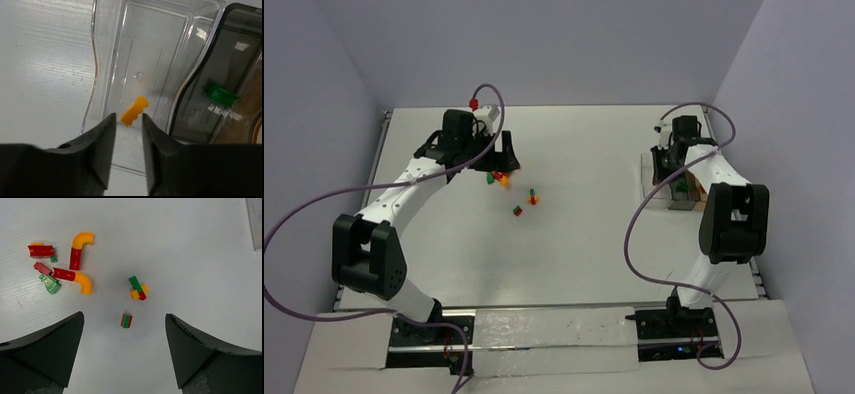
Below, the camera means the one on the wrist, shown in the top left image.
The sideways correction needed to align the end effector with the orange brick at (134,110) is 0.6 centimetres to the right.
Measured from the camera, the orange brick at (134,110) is 16.1 centimetres away.
